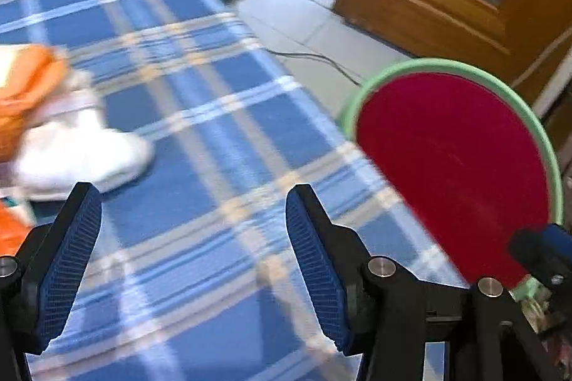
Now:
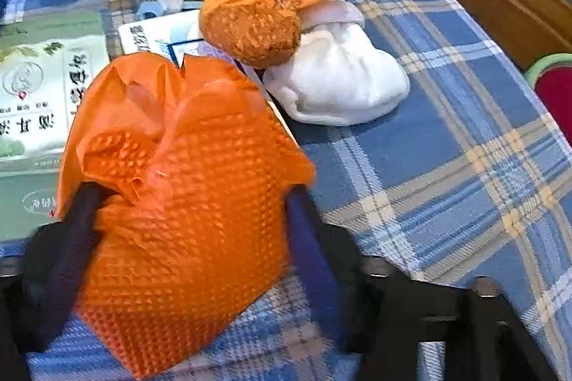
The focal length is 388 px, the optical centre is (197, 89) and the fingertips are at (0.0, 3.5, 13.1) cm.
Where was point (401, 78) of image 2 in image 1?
[132, 151]
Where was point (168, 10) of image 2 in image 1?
out of view
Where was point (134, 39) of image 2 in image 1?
out of view
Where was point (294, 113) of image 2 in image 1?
[31, 195]
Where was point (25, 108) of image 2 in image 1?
out of view
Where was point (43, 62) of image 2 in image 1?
out of view
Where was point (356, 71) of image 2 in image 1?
[73, 156]
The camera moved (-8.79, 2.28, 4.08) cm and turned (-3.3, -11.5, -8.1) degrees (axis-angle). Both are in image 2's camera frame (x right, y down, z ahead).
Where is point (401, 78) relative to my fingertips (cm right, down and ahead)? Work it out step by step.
In image 1: (132, 151)
Lens distortion: too large to triangulate
Depth: about 15.4 cm
Right of the camera: about 9.0 cm
Down from the camera: about -0.5 cm
From the fingertips = (right, down, depth) - fingertips = (9.0, -0.5, 15.4) - (0.0, 3.5, 13.1) = (9.0, -4.0, 2.3) cm
Between the fingers? no
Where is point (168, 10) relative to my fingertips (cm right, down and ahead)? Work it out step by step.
In image 1: out of view, so can't triangulate
Depth: about 18.8 cm
Right of the camera = (x - centre x) * depth / focal length = (168 - 197) * 18.8 / 388 = -1.4 cm
Down from the camera = (y - centre y) * depth / focal length = (10 - 89) * 18.8 / 388 = -3.8 cm
From the fingertips = (right, down, depth) - fingertips = (-1.4, -3.8, 18.8) - (0.0, 3.5, 13.1) = (-1.4, -7.3, 5.7) cm
Between the fingers? no
